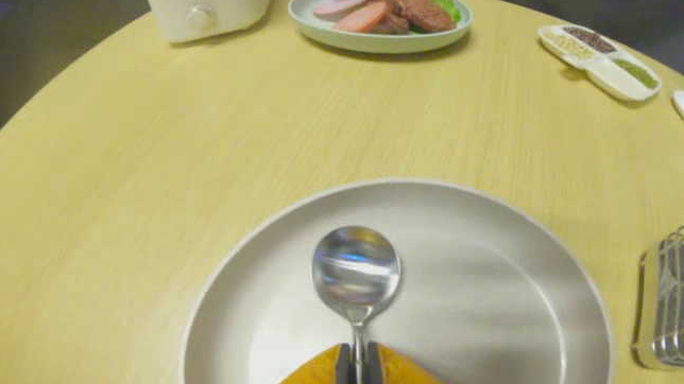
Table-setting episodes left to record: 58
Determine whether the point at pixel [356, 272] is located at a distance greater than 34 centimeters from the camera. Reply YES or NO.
NO

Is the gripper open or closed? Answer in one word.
Closed

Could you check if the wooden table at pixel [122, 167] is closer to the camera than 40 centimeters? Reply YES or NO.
YES

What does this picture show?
A gripper holds a metal spoon over an empty plate on a round table, with a dish of food, a divided condiment dish and a white appliance-like object farther back.

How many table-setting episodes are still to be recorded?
58 episodes

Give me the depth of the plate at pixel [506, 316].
15.6 centimeters

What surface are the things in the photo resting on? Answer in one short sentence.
They are on a round, light wood-coloured table.

